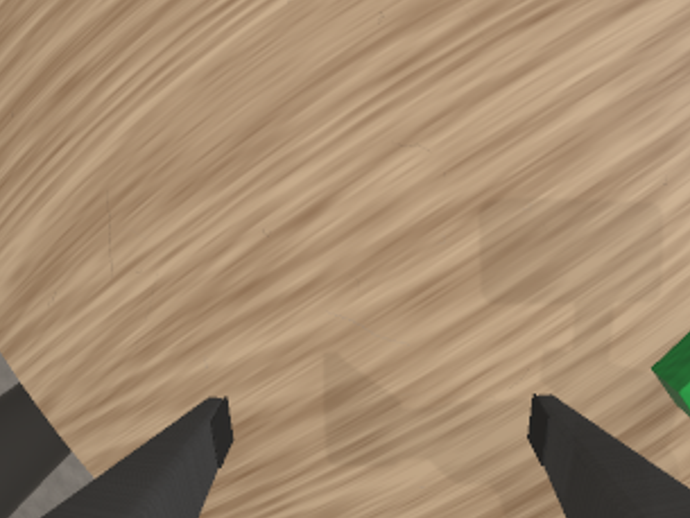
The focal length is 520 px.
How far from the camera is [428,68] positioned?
21.6 cm

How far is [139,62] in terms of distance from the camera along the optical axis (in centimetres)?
22.6

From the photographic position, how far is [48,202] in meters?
0.244

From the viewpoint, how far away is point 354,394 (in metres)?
0.249

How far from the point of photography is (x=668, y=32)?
20.0cm

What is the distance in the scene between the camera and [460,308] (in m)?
0.236

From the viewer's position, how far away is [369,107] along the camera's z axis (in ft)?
0.727

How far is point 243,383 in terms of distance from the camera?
253 millimetres
